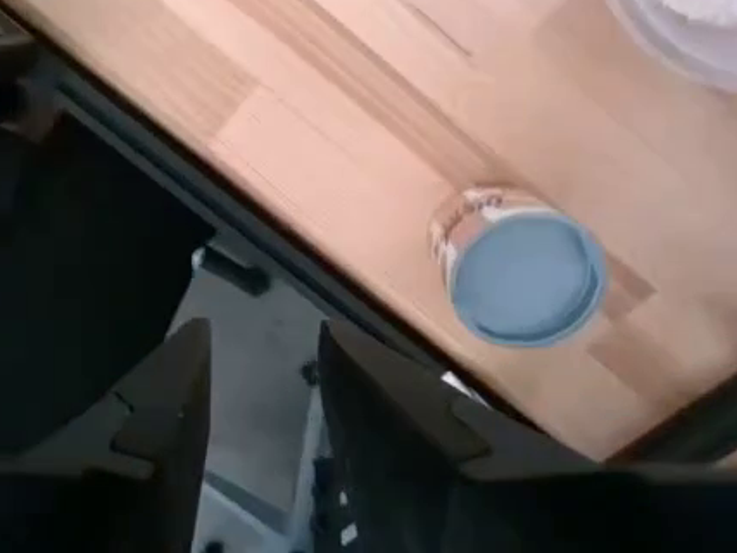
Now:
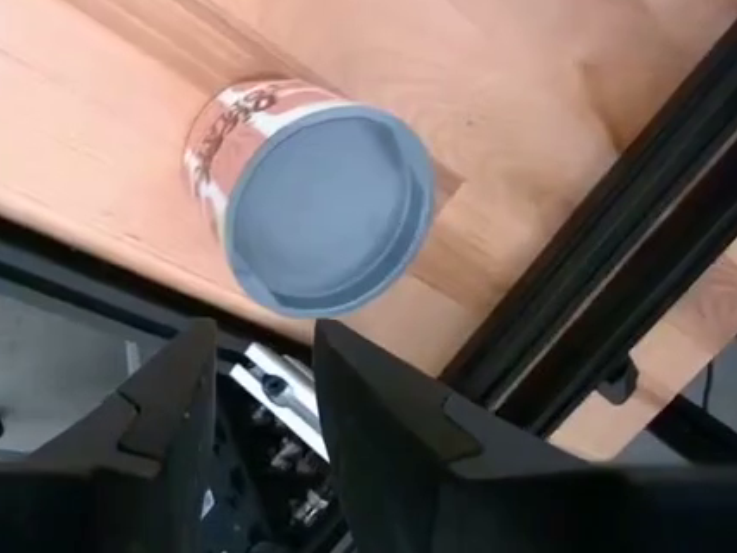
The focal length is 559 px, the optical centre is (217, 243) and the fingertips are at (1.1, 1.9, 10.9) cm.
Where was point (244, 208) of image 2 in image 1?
[467, 260]
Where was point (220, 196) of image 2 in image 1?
[453, 251]
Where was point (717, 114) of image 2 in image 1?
out of view
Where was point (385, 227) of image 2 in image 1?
[566, 300]
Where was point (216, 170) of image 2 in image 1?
[453, 236]
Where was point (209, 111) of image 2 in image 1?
[455, 200]
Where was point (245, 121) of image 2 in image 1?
[479, 210]
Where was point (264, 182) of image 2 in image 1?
[484, 248]
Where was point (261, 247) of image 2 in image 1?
[473, 288]
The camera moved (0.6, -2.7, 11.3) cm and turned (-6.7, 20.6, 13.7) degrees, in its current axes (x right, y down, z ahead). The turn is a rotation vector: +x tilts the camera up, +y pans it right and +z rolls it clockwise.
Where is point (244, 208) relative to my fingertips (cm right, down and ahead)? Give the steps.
In image 1: (467, 260)
Lens distortion: small
With the camera's turn undone = (467, 260) rotated by (6.7, -20.6, -13.7) degrees = (243, 164)
Disparity in y = 164 - 208 = -44 px
Pixels from centre = 164 - 243 = -79 px
Depth = (focal length * move down - pixels from centre * move ahead) / disparity = (559 * (-2.7) - (-79) * 11.3) / (-44) = (-1509.3 - (-892.7)) / (-44) = -616.6 / (-44) = 14.0 cm
Right of the camera = (x - centre x) * depth / focal length = (244 - 217) * 14.0 / 559 = 0.7 cm
Down from the camera = (y - centre y) * depth / focal length = (208 - 243) * 14.0 / 559 = -0.9 cm
From the fingertips = (right, down, depth) - fingertips = (0.7, -0.9, 14.0) - (1.1, 1.9, 10.9) = (-0.4, -2.8, 3.1) cm
Between the fingers? no
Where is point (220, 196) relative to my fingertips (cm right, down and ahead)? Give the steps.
In image 1: (453, 251)
Lens distortion: small
With the camera's turn undone = (453, 251) rotated by (6.7, -20.6, -13.7) degrees = (230, 158)
Disparity in y = 158 - 196 = -38 px
Pixels from centre = 158 - 243 = -85 px
Depth = (focal length * move down - pixels from centre * move ahead) / disparity = (559 * (-2.7) - (-85) * 11.3) / (-38) = (-1509.3 - (-960.5)) / (-38) = -548.8 / (-38) = 14.4 cm
Right of the camera = (x - centre x) * depth / focal length = (220 - 217) * 14.4 / 559 = 0.1 cm
Down from the camera = (y - centre y) * depth / focal length = (196 - 243) * 14.4 / 559 = -1.2 cm
From the fingertips = (right, down, depth) - fingertips = (0.1, -1.2, 14.4) - (1.1, 1.9, 10.9) = (-1.0, -3.1, 3.5) cm
Between the fingers? no
